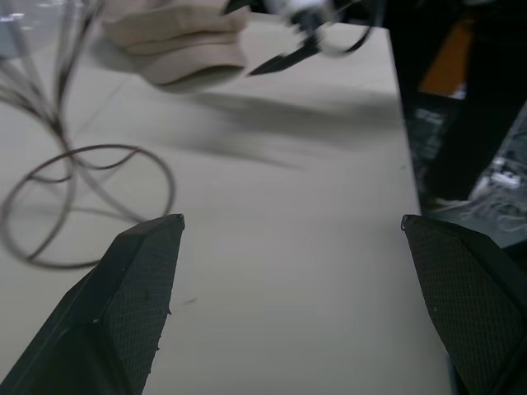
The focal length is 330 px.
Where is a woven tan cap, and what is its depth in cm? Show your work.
Location: (176, 39)
Opposite edges: (114, 42), (237, 42)
Size in pixels = 237 - 114 = 123 px
Actual size ~ 18.4 cm
Depth = focal length * actual size / size in pixels = 330 * 18.4 / 123 = 49.4 cm
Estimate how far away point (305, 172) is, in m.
0.351
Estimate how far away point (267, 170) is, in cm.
34.9
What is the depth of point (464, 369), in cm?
6.9
